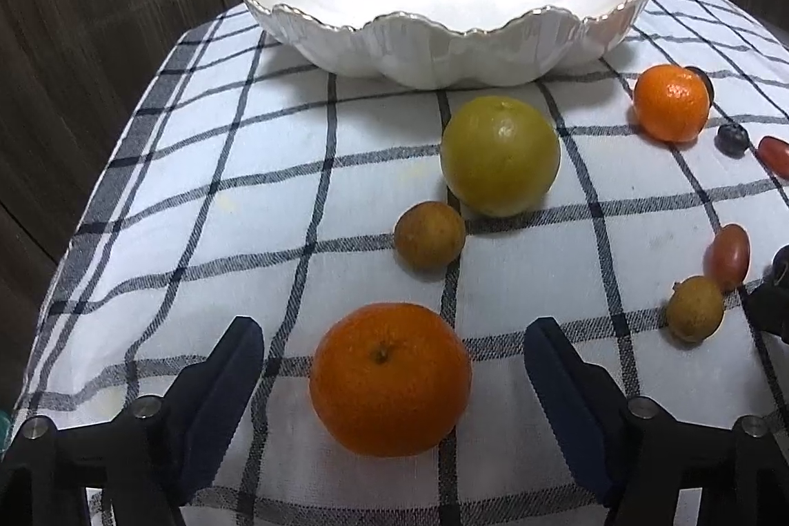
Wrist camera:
How wide must the gripper open to fit around the yellow-green fruit located at (498, 151) (inches)? Number only.
=> 1.8
What's the minimum gripper opening that fits around the small brown fruit located at (430, 235) (inches)? Number only.
=> 1.0
Could you check which is nearer to the camera, the yellow-green fruit located at (498, 151) or the blueberry located at (732, 139)?
=> yellow-green fruit
What is the depth value of the checked cloth (inches)? Number only.
=> 8.0
